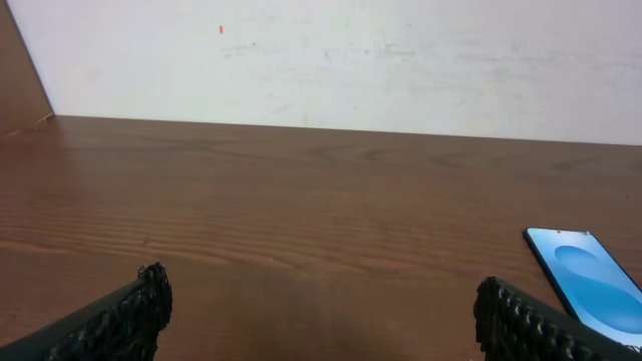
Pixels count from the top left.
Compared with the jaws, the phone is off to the right.
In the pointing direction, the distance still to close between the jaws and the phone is 14.8 cm.
